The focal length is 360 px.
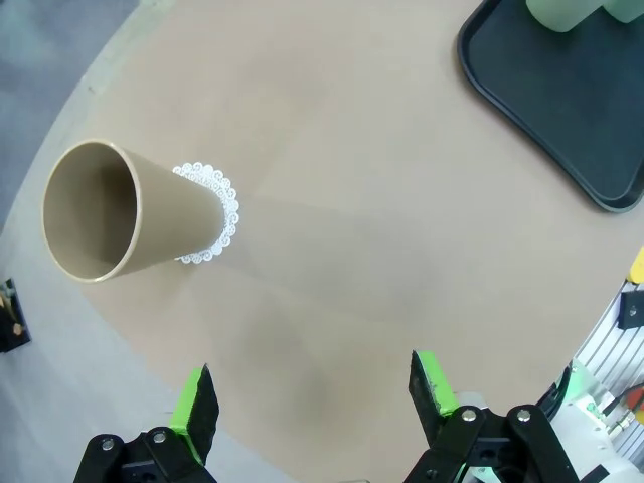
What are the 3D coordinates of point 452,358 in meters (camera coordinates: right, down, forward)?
(0.130, 0.106, 0.323)

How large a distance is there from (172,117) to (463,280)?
0.329 metres

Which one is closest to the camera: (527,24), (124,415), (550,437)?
(550,437)

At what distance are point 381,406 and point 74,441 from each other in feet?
5.981

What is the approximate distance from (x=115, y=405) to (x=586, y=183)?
1.704m

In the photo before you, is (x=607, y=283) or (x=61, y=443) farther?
(x=61, y=443)

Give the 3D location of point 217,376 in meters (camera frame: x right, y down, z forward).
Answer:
(-0.100, 0.130, 0.346)

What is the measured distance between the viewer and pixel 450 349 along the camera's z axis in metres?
0.323

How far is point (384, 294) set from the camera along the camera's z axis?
0.327m

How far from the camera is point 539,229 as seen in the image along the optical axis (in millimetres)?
310

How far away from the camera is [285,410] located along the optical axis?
0.341m

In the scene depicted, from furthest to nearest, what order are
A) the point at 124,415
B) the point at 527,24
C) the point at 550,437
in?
the point at 124,415, the point at 527,24, the point at 550,437

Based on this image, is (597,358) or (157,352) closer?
(157,352)

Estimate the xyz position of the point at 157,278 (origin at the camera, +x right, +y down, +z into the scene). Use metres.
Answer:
(-0.162, 0.031, 0.347)

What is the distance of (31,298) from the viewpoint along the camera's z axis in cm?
135.8

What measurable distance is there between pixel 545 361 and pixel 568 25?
0.357 meters

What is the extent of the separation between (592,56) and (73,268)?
1.736ft

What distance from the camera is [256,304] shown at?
33.9 cm

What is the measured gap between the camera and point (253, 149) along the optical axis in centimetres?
33.3

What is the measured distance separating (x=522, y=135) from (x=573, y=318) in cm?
19.4

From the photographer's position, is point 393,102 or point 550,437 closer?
point 550,437

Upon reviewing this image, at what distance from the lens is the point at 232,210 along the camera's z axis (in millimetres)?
337

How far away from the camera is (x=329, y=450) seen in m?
0.338
